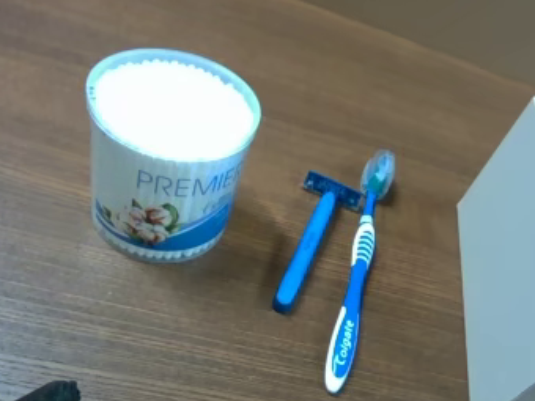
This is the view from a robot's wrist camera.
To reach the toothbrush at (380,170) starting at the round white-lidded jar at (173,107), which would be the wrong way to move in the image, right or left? left
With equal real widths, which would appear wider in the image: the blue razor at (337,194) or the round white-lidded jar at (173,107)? the round white-lidded jar
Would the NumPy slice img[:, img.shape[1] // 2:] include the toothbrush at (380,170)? yes
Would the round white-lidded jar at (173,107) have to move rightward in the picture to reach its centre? yes
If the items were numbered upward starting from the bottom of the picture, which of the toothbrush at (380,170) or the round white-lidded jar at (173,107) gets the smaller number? the toothbrush
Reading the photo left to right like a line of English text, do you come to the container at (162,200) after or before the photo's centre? before
